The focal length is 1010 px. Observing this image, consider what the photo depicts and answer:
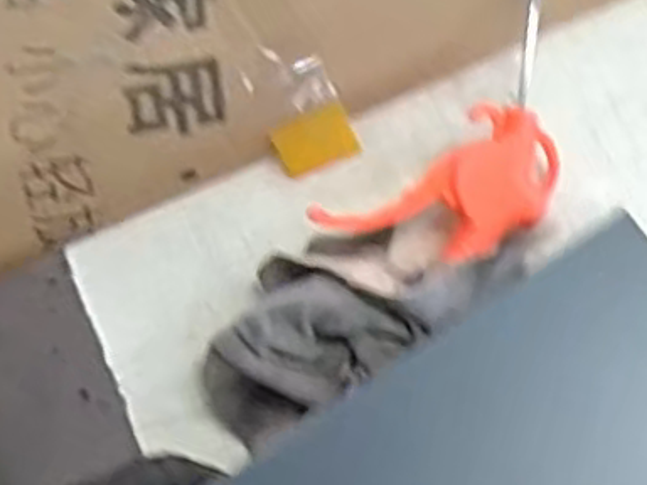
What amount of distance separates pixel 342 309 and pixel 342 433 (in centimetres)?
6.1

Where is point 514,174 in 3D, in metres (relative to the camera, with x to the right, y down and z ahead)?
(0.104, -0.037, 0.543)

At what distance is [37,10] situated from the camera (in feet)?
1.866

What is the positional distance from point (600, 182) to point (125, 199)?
0.860 ft

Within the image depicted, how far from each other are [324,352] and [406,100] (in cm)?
15.6

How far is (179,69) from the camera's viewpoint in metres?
0.548

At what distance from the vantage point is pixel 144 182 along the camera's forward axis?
1.883 ft

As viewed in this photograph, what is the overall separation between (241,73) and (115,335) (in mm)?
159

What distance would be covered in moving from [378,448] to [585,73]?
25.2cm

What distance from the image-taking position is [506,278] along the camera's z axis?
1.720 feet

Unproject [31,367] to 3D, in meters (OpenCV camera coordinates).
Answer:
(-0.341, 0.149, 1.285)

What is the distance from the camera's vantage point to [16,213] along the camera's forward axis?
0.570 m

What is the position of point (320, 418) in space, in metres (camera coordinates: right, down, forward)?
(0.000, 0.084, 0.493)

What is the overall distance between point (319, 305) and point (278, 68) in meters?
0.135

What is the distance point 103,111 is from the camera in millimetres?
551

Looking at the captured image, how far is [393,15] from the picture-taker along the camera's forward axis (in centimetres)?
56.5

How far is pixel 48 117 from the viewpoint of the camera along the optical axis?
547mm

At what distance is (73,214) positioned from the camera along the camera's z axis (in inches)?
22.58
